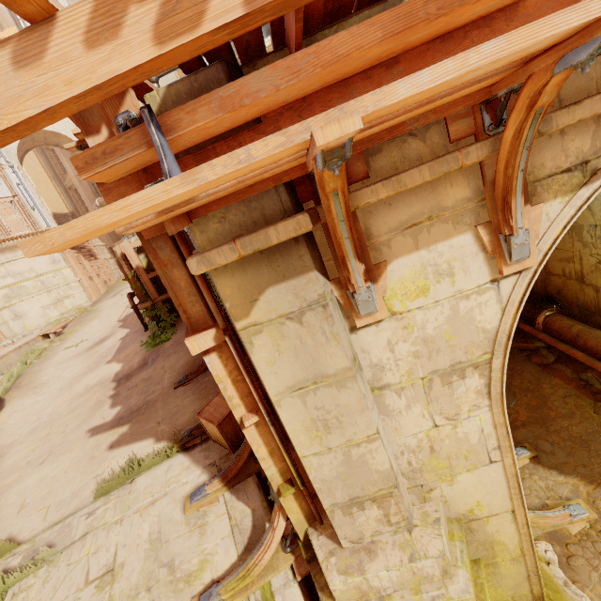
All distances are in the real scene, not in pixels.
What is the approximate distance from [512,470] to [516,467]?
0.22 ft

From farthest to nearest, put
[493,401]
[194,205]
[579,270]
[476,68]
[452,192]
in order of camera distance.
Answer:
[579,270], [493,401], [452,192], [194,205], [476,68]

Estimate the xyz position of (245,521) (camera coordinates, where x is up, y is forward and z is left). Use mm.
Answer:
(-2797, 3801, 695)

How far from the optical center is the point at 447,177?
6.79 ft

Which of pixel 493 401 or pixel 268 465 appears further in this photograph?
pixel 268 465

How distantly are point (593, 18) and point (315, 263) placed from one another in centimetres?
156

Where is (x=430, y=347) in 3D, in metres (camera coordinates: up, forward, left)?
(-0.39, 2.45, -1.06)

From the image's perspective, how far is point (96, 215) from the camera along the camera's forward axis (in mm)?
1247

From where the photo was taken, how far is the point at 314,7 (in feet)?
5.74

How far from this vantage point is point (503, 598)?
3404 mm

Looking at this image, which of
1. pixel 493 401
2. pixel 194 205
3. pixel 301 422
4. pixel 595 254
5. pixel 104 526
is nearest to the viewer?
pixel 194 205

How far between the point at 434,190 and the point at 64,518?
6.92 meters

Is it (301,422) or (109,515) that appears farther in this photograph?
(109,515)

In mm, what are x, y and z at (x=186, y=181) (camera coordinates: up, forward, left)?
(480, 1214, 461)

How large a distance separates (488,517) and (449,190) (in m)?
3.22

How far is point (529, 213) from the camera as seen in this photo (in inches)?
82.4

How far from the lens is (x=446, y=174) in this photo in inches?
77.9

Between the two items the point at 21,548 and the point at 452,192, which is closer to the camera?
the point at 452,192

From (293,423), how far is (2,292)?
69.2 ft

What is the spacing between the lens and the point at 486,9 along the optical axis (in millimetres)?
1519

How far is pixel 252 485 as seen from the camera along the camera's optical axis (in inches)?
165

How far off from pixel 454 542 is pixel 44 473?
723cm

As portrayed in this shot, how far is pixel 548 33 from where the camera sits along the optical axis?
1084 millimetres
